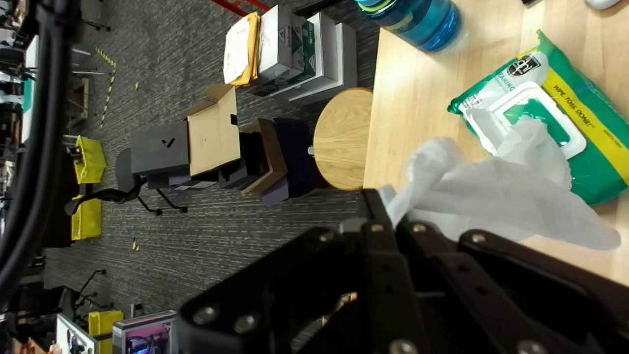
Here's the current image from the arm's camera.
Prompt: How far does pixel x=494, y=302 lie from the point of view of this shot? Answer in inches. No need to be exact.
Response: 3

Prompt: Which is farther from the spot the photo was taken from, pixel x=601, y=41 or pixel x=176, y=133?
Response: pixel x=176, y=133

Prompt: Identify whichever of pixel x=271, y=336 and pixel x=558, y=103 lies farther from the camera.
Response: pixel x=558, y=103

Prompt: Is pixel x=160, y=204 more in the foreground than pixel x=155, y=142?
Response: No

